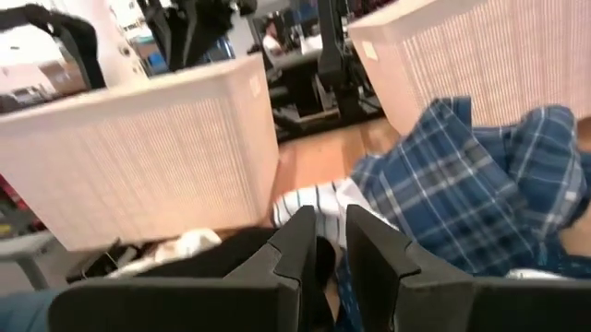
What is the depth value of the surface at [469, 160]? I need it in millimeters. No need to be exact. Say it as you would aloud.

Two hundred thirty-nine millimetres.

Checking: how far is the surface at [230, 188] from the surface at [379, 163]? I need it in millimeters. No need to be exact. Say it as you would aloud.

One hundred ninety-six millimetres.

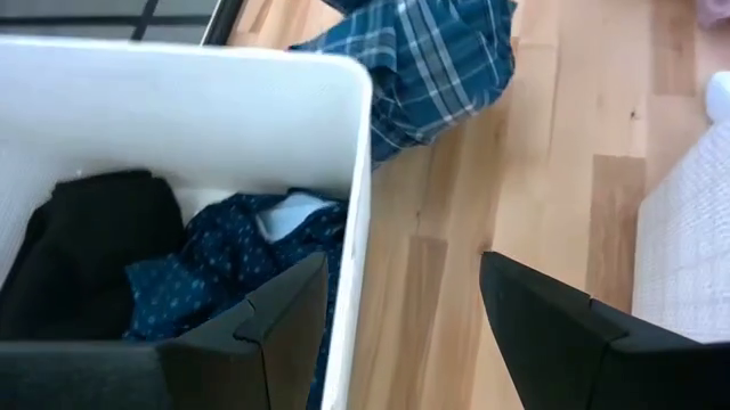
What is the depth value of the surface at [421, 29]? I need it in millimeters. No need to be exact. Say it as you would aloud.

Two hundred eighty-nine millimetres.

Checking: how far is the surface at [426, 318] from the surface at [540, 108]? I need it in millimeters. No need to be exact. Say it as you would aloud.

Two hundred sixty-five millimetres.

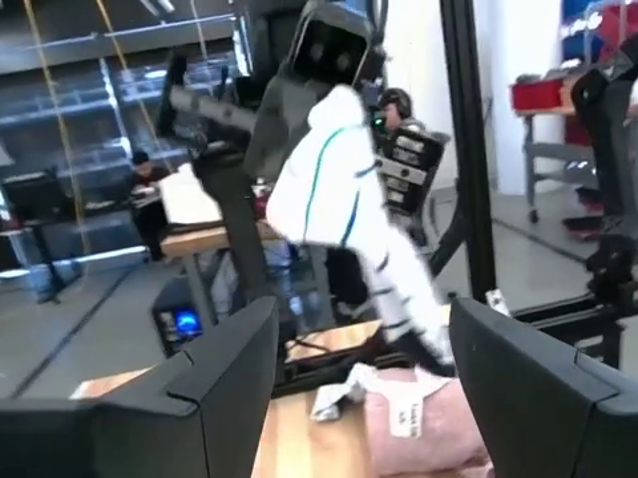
What is the depth value of the surface at [20, 44]? I need it in millimeters. No need to be exact. Say it as you would aloud.

Three thousand nine hundred seventy-six millimetres.

Checking: how far is the surface at [8, 116] from the surface at [335, 201]? I need it in millimeters. No need to be exact. Say it as you would aloud.

Four thousand nine hundred ninety-three millimetres.

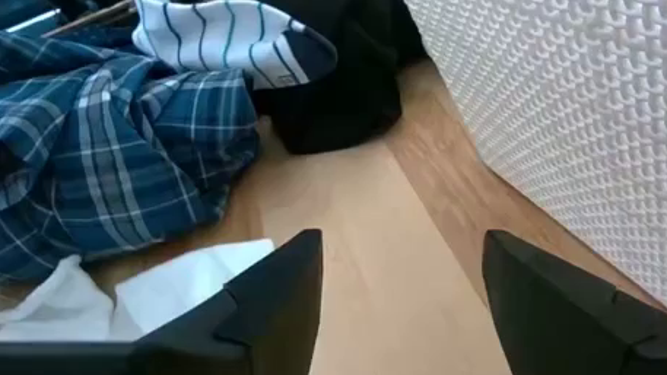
What is the depth value of the surface at [578, 304]? I need it in millimeters. No need to be exact. Say it as you would aloud.

Sixty-eight millimetres.

Checking: how far is the surface at [263, 331] from the surface at [425, 129]? I need it in millimeters. No need to be exact. Say it as you would aloud.

Two hundred thirty millimetres.

